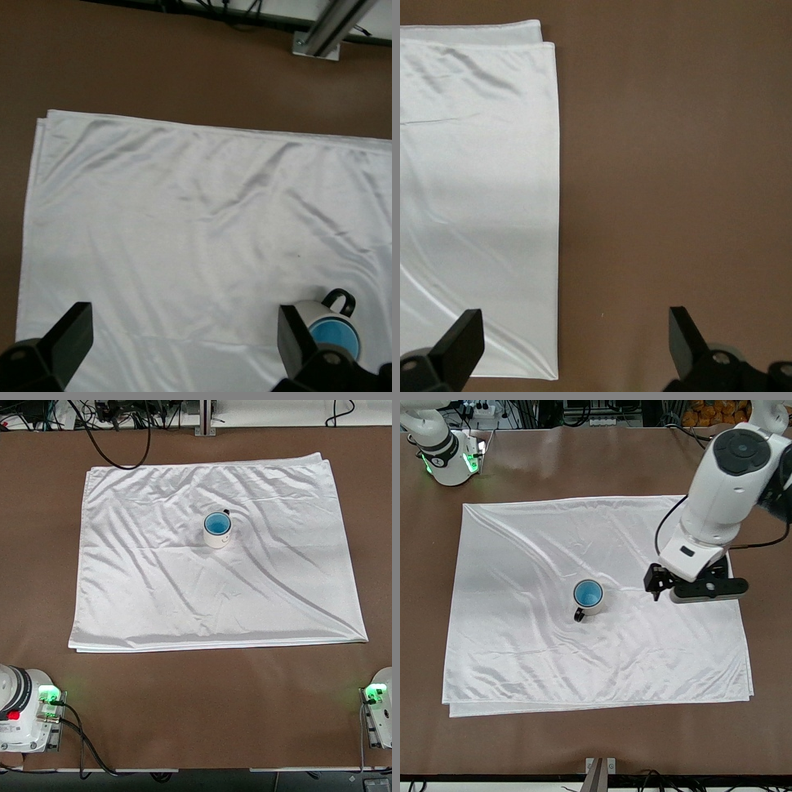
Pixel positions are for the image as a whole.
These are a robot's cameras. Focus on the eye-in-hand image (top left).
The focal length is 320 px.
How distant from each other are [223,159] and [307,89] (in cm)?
18.9

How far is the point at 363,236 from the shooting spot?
20.40 inches

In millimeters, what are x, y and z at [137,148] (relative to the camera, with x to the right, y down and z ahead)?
(-94, -77, 517)

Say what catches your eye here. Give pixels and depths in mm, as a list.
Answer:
- blue cup (334,335): 425 mm
- mug (313,313): 442 mm

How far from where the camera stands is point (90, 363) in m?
0.50

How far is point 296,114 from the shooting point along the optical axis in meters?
0.53

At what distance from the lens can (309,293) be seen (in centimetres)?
51.1

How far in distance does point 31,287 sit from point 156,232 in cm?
21.4

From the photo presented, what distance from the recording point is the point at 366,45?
540 millimetres

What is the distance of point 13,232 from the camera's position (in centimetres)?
50.6

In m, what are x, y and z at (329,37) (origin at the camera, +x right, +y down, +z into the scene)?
(0.203, -0.240, 0.474)

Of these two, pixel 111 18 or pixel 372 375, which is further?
pixel 111 18

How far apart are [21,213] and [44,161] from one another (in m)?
0.09

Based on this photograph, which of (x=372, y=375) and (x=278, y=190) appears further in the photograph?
(x=278, y=190)

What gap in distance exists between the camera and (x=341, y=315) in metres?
0.43

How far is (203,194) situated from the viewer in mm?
515

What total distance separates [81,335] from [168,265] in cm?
37.3
